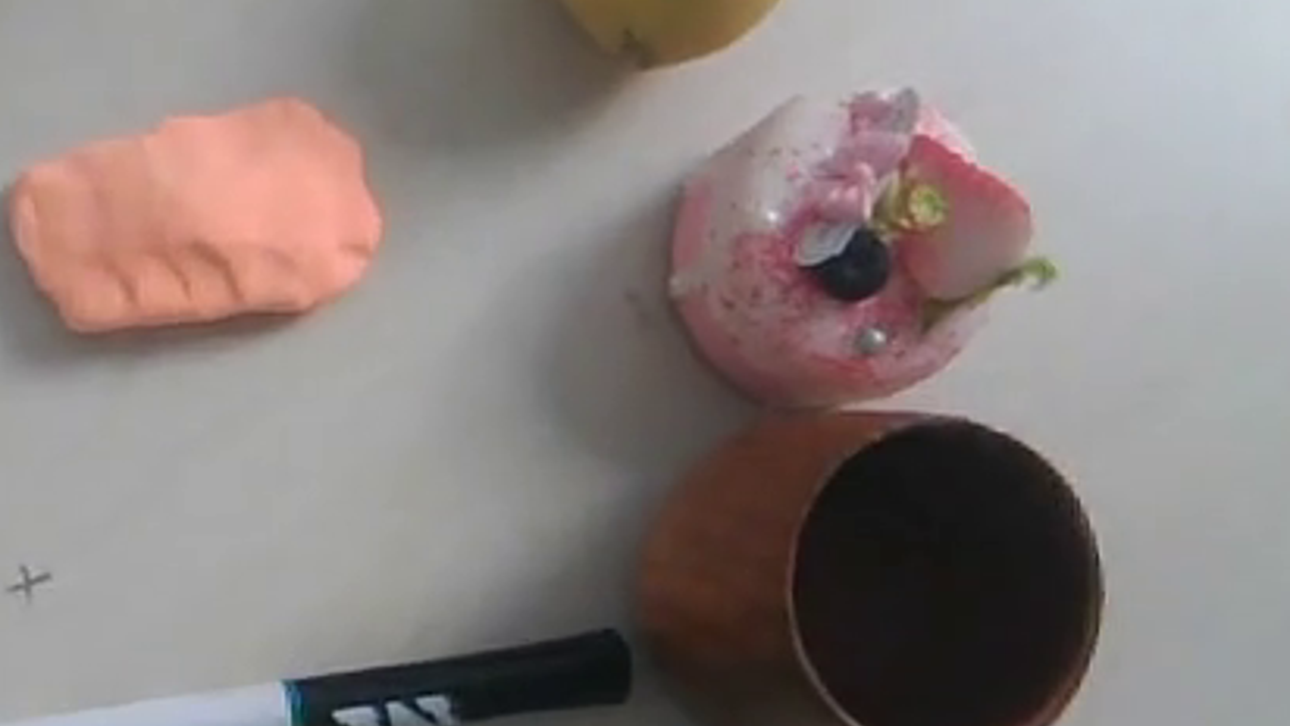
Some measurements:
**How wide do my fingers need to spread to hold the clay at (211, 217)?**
1.7 inches

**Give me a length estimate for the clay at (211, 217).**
2.9 inches

